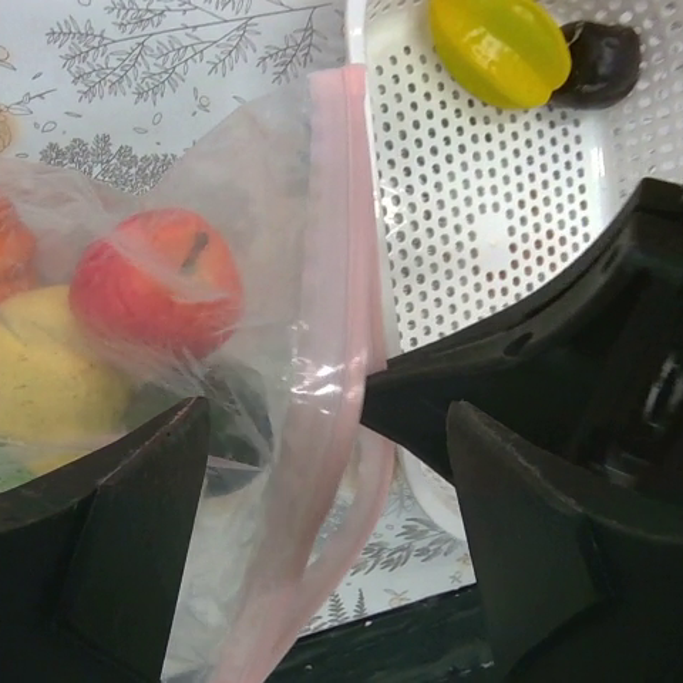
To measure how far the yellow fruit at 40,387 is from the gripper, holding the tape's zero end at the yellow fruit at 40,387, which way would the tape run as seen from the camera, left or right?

Right

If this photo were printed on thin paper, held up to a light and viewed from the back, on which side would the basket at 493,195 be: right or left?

Left

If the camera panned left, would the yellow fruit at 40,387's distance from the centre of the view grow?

No

